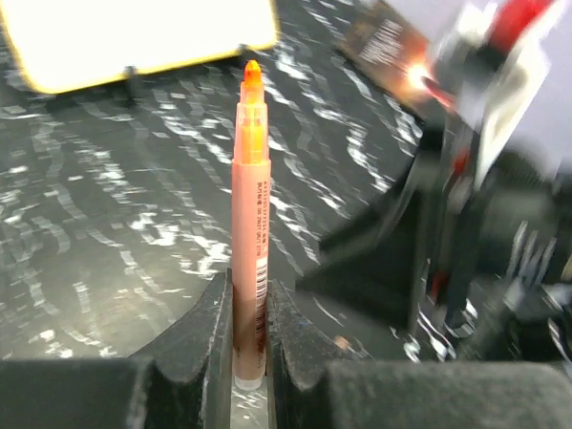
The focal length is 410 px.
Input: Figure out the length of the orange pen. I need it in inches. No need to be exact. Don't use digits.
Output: Four inches.
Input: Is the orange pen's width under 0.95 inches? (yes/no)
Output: Yes.
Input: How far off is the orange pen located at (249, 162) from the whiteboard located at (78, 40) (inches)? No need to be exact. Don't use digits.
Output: Fourteen inches.
